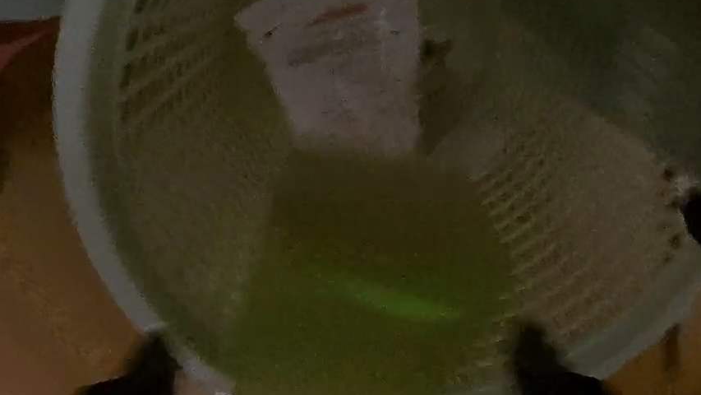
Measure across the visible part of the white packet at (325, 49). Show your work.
True size ≈ 7.8 cm
Endpoints: (251, 49), (420, 49)
Size in the image = 420 − 251 = 169 px
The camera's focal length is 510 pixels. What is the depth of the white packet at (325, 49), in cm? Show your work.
Distance = focal length × true size / size in the image = 510 × 7.8 / 169 = 23.5 cm
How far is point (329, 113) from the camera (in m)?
0.24
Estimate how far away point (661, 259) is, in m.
0.19
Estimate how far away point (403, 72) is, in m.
0.23
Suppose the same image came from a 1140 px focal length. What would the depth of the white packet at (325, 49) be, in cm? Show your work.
Distance = focal length × true size / size in the image = 1140 × 7.8 / 169 = 52.6 cm
